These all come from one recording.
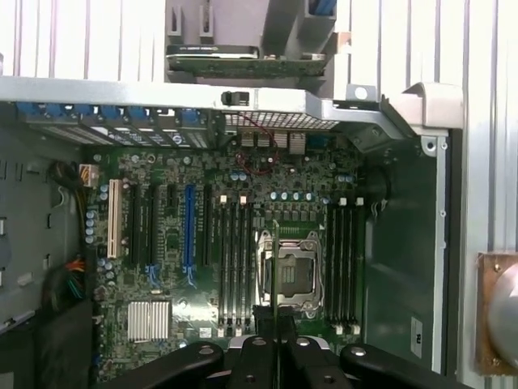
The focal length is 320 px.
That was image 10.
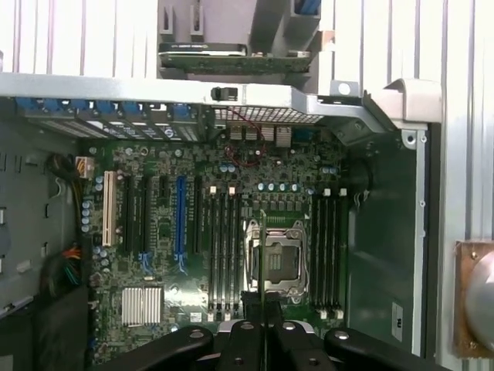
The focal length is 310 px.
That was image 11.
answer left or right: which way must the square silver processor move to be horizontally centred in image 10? right
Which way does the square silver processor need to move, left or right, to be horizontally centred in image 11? right
